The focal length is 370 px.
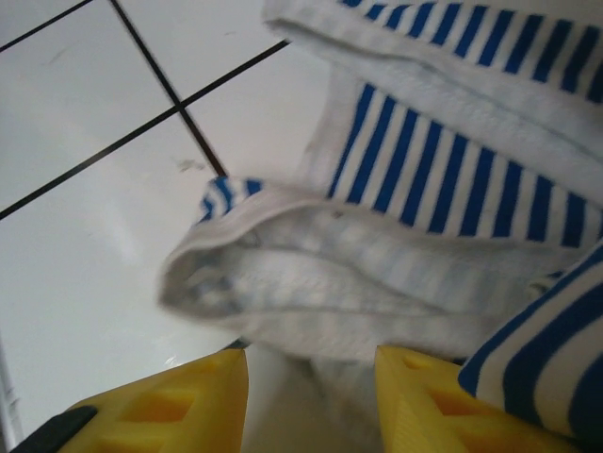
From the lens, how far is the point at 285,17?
167 millimetres

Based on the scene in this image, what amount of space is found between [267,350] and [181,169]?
0.077 m

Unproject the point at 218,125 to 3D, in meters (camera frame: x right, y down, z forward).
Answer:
(-0.034, -0.043, 0.151)

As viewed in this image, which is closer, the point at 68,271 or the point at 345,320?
the point at 345,320

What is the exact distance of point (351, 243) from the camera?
123mm

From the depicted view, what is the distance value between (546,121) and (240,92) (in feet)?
0.378

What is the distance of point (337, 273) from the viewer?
0.120m

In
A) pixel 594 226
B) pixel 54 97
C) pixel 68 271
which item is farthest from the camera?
pixel 54 97

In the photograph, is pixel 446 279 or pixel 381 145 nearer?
pixel 446 279

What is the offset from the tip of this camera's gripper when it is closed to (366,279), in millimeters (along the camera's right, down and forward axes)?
(19, -19, 25)

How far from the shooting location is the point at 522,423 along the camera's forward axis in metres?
0.058

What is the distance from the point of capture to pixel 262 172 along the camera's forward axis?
0.456 ft

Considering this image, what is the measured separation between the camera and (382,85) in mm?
145

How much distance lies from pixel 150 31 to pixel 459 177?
0.159 m

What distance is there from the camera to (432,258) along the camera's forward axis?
0.382 ft

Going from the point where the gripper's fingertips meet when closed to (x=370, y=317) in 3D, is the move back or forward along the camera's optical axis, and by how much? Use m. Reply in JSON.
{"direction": "forward", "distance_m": 0.020}

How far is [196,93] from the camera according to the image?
15.9 centimetres

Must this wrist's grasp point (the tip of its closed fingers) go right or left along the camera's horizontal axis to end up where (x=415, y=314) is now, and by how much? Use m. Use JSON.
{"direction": "right", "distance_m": 0.032}

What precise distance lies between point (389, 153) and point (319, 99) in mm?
37

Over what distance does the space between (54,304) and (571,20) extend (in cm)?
22.0

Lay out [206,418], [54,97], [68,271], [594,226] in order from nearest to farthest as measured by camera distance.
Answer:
1. [206,418]
2. [594,226]
3. [68,271]
4. [54,97]

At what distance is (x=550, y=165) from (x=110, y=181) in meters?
0.161

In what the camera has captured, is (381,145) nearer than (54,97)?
Yes

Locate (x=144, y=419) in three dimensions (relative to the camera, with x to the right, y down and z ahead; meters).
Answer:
(-0.030, 0.036, 0.071)

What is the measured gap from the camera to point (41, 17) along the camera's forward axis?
19.8cm

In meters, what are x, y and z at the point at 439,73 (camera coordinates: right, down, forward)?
(0.053, -0.061, 0.142)

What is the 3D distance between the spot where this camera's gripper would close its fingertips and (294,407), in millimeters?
23
